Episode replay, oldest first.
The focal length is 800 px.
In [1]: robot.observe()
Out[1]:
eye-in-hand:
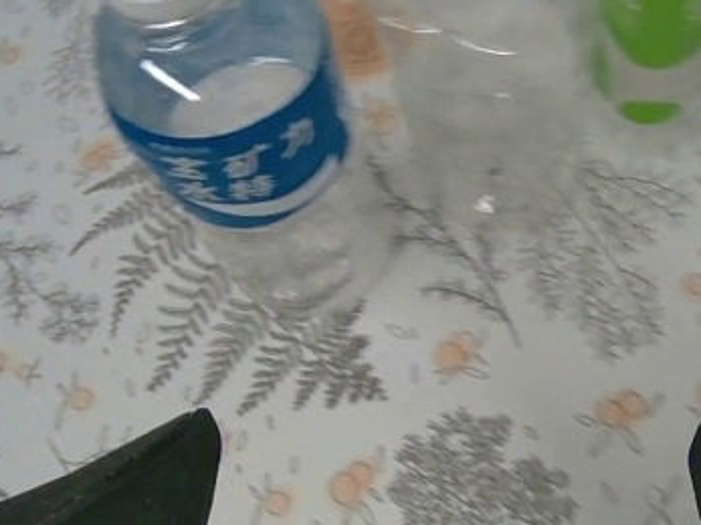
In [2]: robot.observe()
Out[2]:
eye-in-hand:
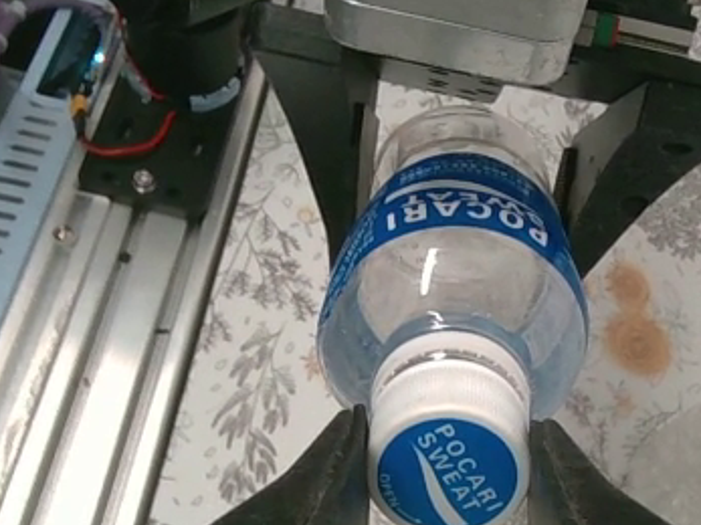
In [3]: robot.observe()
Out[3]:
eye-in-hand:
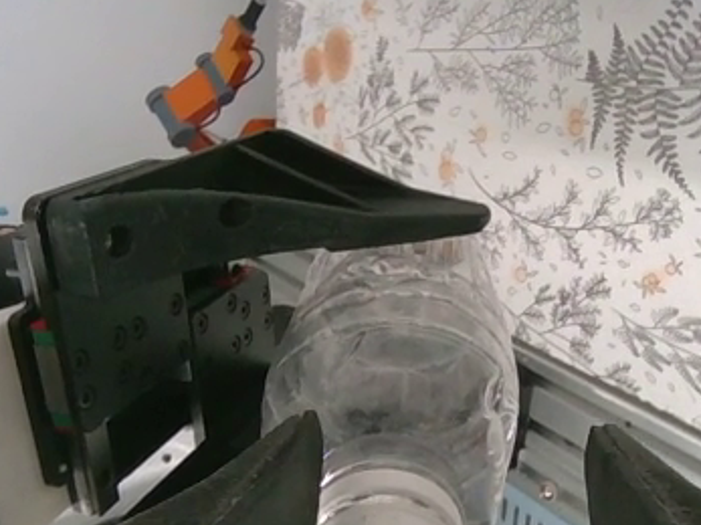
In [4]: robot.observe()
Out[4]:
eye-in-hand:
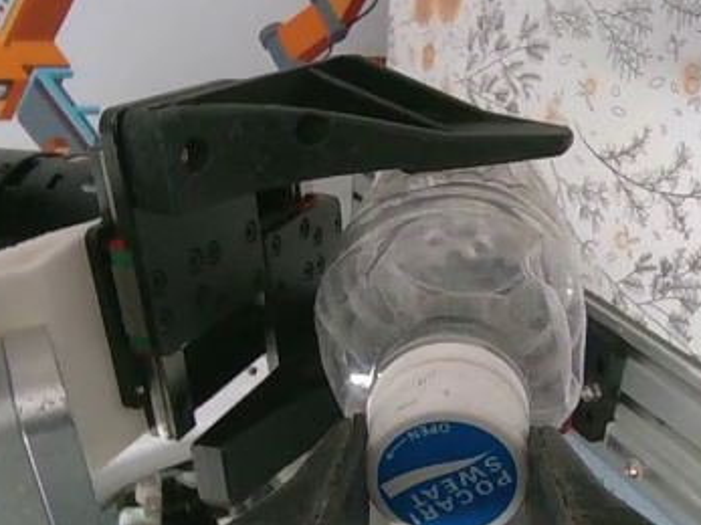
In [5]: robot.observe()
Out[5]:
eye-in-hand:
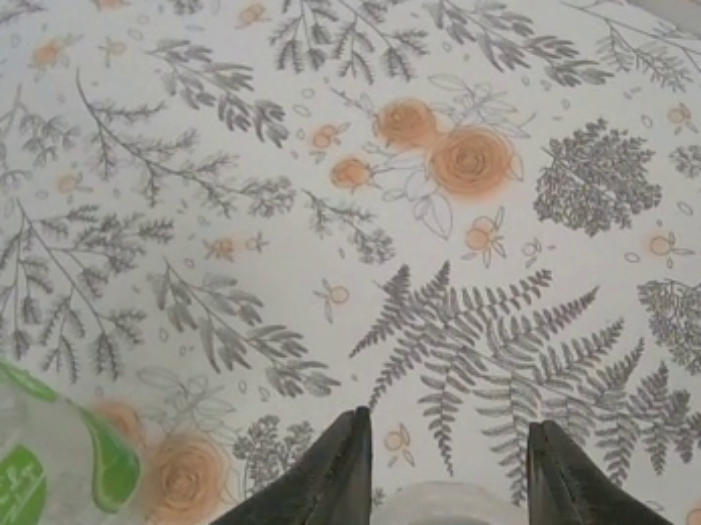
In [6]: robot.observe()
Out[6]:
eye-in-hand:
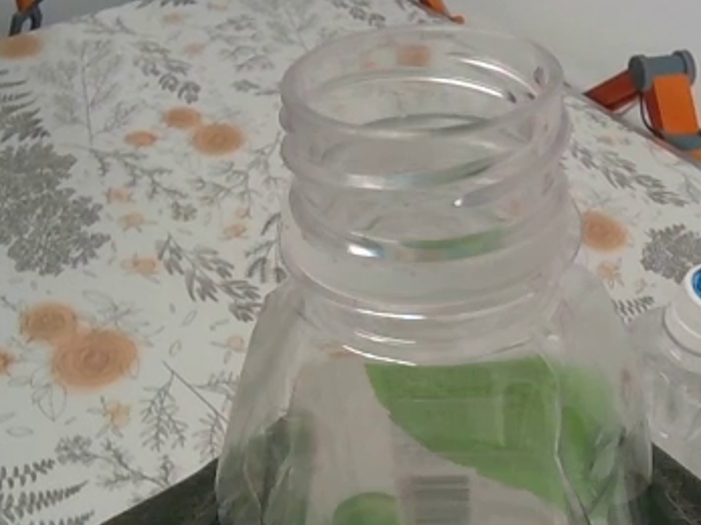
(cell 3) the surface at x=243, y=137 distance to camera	25.7 cm
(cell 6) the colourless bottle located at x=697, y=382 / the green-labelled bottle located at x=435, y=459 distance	24.5 cm
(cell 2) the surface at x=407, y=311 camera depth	16.1 cm
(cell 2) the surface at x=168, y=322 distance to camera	43.6 cm
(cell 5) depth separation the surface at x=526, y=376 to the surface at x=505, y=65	8.3 cm
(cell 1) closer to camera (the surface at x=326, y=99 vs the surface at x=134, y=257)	the surface at x=326, y=99
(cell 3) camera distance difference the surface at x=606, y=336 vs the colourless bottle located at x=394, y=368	23.2 cm
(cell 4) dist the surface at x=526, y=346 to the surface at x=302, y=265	11.0 cm
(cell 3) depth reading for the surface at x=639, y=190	38.4 cm
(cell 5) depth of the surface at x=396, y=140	39.7 cm
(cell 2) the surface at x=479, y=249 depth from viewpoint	16.1 cm
